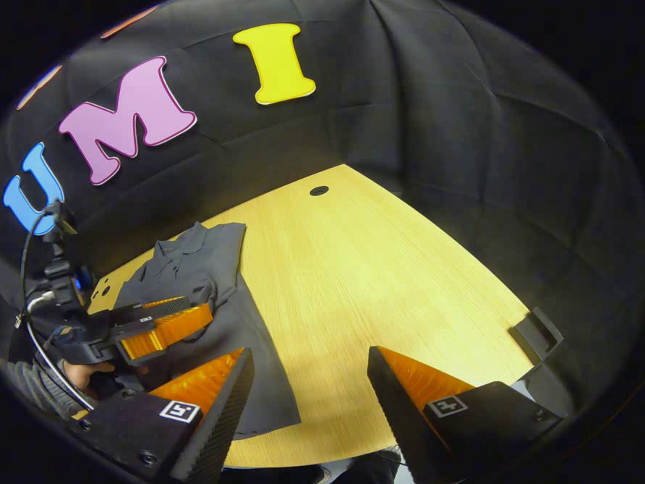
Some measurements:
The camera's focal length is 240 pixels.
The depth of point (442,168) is 22.5 inches.
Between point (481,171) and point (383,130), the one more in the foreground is point (481,171).
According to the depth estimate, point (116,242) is 21.8 inches from the camera.
